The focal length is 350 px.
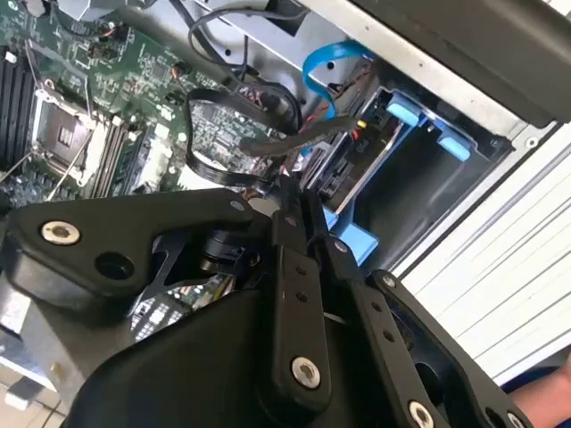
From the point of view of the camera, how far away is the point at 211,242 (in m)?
0.10

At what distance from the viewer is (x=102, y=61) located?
0.34 meters

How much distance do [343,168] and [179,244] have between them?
0.416 feet

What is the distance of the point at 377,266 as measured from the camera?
23.0 cm

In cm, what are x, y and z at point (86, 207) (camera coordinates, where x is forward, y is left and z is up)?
(7.9, 4.4, 0.1)

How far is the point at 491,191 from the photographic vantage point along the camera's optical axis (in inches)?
6.85

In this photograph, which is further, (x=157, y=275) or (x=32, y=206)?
(x=157, y=275)

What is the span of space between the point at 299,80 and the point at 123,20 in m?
0.17

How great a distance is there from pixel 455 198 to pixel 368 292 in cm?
11.9

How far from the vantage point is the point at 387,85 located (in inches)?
6.82

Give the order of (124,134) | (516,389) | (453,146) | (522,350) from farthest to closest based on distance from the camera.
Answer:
(516,389)
(522,350)
(124,134)
(453,146)

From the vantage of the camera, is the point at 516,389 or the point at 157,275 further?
the point at 516,389

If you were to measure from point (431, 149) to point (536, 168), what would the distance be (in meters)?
0.13

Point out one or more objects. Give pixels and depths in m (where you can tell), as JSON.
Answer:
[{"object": "blue flat cable", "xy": [335, 51]}, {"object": "disk", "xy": [356, 160], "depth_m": 0.196}]

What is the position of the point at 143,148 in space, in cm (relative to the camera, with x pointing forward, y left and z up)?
(37.3, 14.9, 6.8)

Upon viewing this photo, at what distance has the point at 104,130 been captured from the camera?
14.59 inches

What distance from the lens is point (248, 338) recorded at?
0.07 metres

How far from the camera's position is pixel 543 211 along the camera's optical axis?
33.4 centimetres
